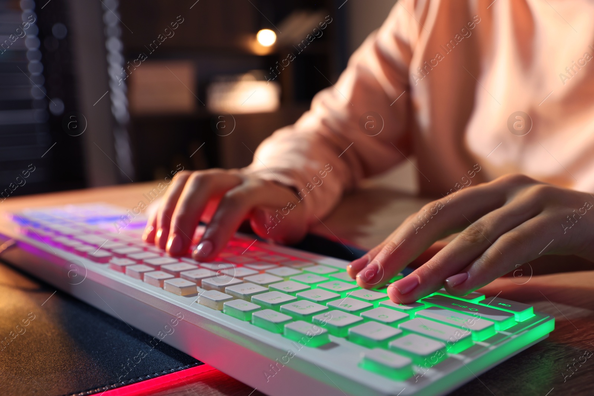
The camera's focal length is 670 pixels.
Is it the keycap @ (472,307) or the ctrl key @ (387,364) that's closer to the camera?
That would be the ctrl key.
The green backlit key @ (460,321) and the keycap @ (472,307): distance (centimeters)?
Just about 1.9cm.
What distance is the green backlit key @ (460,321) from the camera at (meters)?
Estimated at 0.246m.
